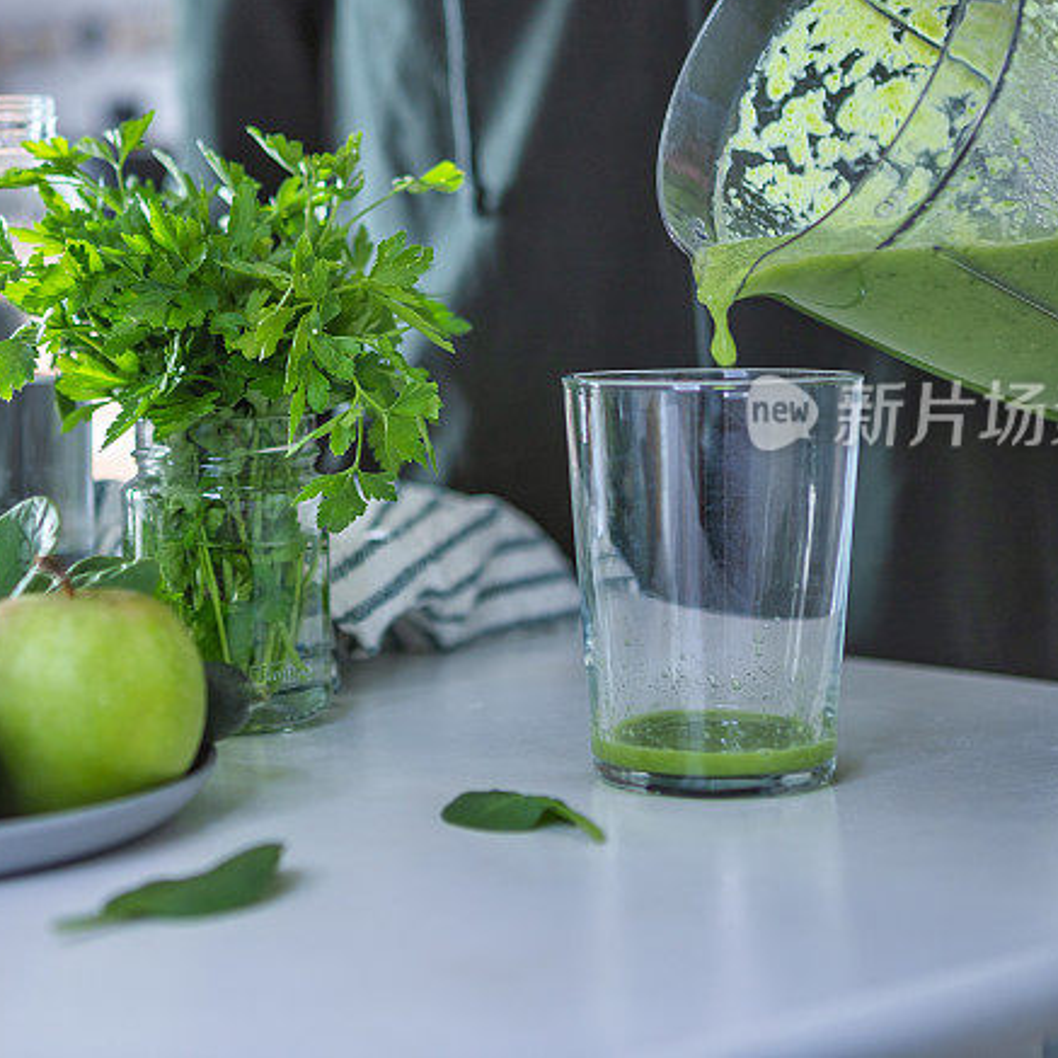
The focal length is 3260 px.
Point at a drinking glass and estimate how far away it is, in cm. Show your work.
Location: (715, 572)
Endpoints: (710, 374), (715, 790)
Size in pixels = √((715 - 710)² + (790 - 374)²) = 416 px
Physical size ≈ 13.4 cm
Depth = focal length · physical size / size in pixels = 3260 · 13.4 / 416 = 105.0 cm
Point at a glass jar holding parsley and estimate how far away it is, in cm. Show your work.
Location: (223, 371)
Endpoints: (131, 124), (325, 705)
Size in pixels = √((325 - 131)² + (705 - 124)²) = 613 px
Physical size ≈ 21.3 cm
Depth = focal length · physical size / size in pixels = 3260 · 21.3 / 613 = 113.3 cm
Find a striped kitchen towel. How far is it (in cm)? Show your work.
Location: (434, 572)
Endpoints: (100, 538), (575, 582)
Size in pixels = √((575 - 100)² + (582 - 538)²) = 477 px
Physical size ≈ 19.1 cm
Depth = focal length · physical size / size in pixels = 3260 · 19.1 / 477 = 130.5 cm
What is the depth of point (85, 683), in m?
0.973
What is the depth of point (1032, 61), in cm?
109.1
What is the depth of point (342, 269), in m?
1.126
